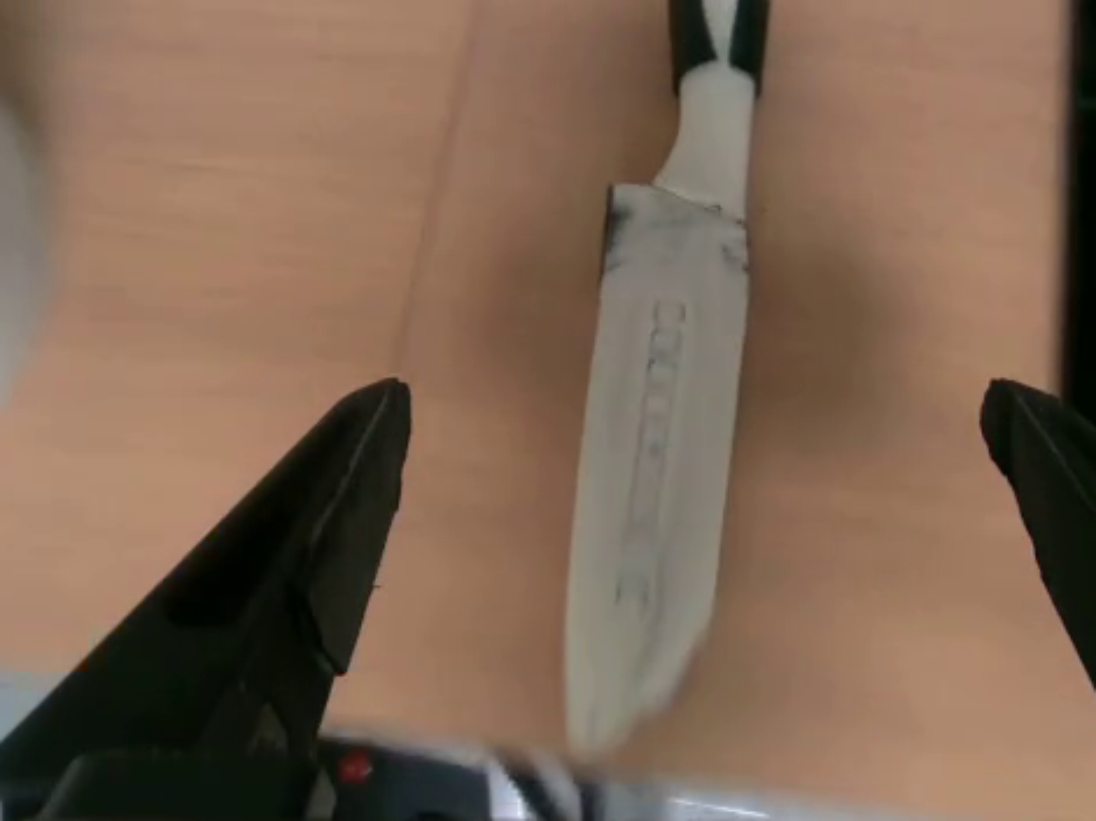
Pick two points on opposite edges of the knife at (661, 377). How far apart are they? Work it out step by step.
Actual size ≈ 4.2 cm
Opposite edges: (590, 369), (738, 386)
Size in pixels = √((738 − 590)² + (386 − 369)²) = 149 px
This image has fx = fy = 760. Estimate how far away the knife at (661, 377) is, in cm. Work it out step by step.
Distance = focal length × actual size ÷ size in pixels = 760 × 4.2 ÷ 149 = 21.4 cm
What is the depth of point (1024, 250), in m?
0.22
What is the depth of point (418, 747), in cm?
20.4
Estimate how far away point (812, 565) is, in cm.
20.8
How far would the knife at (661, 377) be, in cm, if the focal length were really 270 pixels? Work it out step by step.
Distance = focal length × actual size ÷ size in pixels = 270 × 4.2 ÷ 149 = 7.6 cm
